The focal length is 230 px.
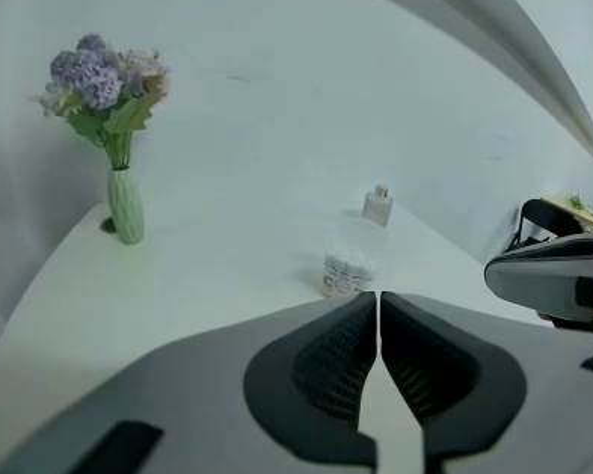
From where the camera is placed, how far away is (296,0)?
0.337 metres

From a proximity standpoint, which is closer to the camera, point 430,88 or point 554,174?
point 430,88

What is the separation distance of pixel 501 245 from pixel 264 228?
1.535 metres

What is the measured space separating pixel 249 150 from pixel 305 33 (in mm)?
290

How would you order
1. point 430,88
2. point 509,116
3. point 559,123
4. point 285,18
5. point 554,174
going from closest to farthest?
point 285,18 < point 430,88 < point 509,116 < point 559,123 < point 554,174

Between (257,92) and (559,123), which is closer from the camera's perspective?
(257,92)

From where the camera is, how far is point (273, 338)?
80 millimetres

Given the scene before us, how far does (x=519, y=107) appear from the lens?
23.40 inches

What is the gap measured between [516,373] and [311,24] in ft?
1.955

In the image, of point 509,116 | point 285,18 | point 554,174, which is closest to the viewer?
point 285,18

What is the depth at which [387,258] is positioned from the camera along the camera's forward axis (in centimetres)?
43.7

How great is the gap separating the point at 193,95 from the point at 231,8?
0.195m

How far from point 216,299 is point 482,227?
1221mm

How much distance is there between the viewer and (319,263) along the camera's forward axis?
0.421m

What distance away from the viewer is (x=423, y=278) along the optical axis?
387 millimetres

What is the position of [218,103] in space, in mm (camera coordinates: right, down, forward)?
(-180, -265, 441)

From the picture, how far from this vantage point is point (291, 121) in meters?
0.489

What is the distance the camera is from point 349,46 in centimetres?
40.6

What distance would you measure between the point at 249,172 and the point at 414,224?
437mm

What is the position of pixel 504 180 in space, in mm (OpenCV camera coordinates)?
(1039, -241, 814)

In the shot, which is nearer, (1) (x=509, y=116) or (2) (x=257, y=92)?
(2) (x=257, y=92)

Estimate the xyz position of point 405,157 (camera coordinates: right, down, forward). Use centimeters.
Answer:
(32.2, -23.5, 60.6)

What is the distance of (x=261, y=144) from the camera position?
1.658ft
